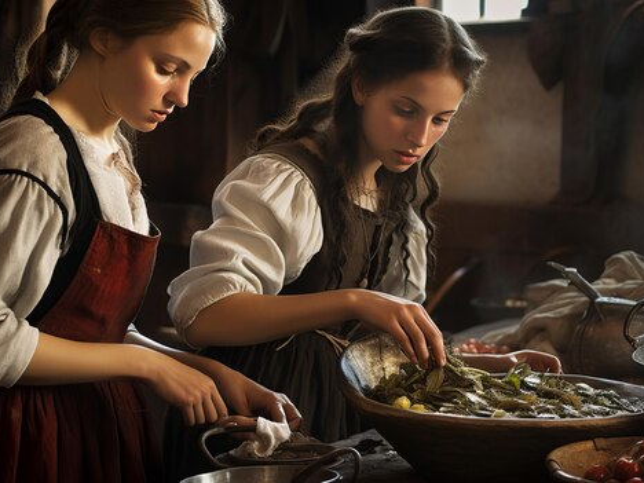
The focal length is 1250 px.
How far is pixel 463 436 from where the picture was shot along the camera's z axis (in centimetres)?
199

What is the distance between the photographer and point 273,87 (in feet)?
22.1

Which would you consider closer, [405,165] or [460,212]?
[405,165]

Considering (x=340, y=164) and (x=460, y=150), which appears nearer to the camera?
(x=340, y=164)

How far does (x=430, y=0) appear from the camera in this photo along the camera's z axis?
6435 mm

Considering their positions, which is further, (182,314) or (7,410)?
(182,314)

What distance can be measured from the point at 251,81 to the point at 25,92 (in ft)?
14.3

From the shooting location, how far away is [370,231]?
10.1 ft

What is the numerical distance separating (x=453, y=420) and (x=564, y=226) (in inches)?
159

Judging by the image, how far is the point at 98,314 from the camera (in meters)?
2.34

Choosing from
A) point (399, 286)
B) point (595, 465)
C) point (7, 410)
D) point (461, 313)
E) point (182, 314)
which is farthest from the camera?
point (461, 313)

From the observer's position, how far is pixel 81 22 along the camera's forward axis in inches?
92.6

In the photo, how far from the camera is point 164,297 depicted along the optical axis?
6.98 metres

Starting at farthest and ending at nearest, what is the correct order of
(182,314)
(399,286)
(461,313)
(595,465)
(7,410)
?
(461,313)
(399,286)
(182,314)
(7,410)
(595,465)

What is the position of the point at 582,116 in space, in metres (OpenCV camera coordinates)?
(1.22, -0.58, 5.82)

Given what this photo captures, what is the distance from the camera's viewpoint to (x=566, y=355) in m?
3.86

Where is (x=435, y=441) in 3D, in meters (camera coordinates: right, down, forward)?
(0.18, 0.32, 2.02)

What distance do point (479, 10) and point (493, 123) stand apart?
61cm

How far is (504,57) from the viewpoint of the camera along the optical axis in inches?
241

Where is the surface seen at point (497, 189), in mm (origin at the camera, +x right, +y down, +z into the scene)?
(883, -263, 6274)

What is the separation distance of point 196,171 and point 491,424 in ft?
16.6

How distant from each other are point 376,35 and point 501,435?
1330 millimetres

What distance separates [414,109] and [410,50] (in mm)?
148
